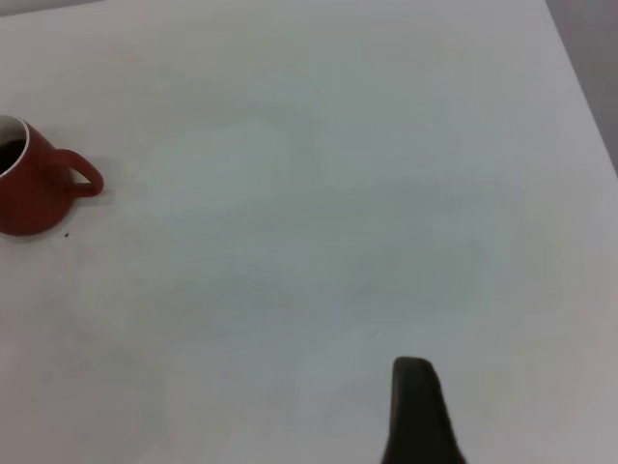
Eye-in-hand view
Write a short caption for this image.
Red mug on a pale table
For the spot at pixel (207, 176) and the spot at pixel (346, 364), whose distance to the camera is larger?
The spot at pixel (207, 176)
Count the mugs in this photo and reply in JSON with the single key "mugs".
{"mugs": 1}
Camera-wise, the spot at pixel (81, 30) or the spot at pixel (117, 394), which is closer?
The spot at pixel (117, 394)
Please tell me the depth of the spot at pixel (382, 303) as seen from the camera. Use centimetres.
49.6 cm
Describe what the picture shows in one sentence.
A dark red mug lies at the left edge of a mostly empty, pale table, with a black gripper finger reaching in from the bottom of the view.
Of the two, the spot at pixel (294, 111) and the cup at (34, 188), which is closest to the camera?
The cup at (34, 188)
